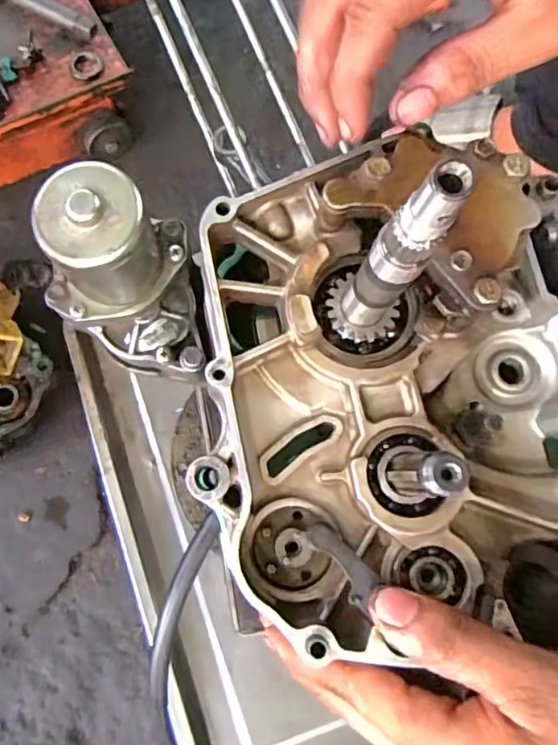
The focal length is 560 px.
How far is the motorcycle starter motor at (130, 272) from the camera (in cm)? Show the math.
Opposite edges: (100, 162), (131, 369)
Physical size ≈ 10.5 cm
Size in pixels = √((131 - 100)² + (369 - 162)²) = 209 px
Depth = focal length × physical size / size in pixels = 560 × 10.5 / 209 = 28.1 cm
